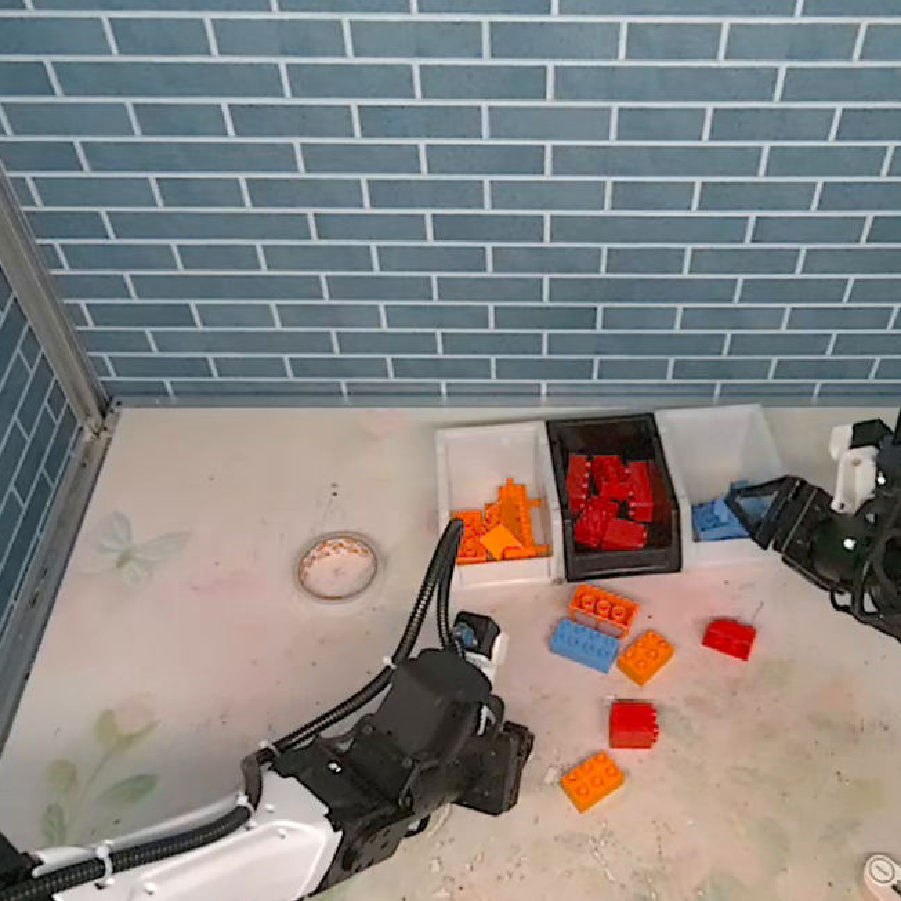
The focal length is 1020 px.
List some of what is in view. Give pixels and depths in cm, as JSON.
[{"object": "white pink small device", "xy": [897, 893], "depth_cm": 84.9}, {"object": "red curved lego", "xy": [719, 634], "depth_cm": 101.4}]
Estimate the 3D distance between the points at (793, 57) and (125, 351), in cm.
81.3
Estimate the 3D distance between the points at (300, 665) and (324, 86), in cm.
55.7
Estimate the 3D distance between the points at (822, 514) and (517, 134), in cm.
47.3
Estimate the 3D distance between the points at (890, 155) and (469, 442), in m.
0.54
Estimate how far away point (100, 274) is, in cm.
112.4
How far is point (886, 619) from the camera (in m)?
0.75
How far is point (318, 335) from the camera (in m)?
1.20
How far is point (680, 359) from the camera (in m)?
1.23
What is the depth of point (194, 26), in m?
0.92
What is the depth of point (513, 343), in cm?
120.7
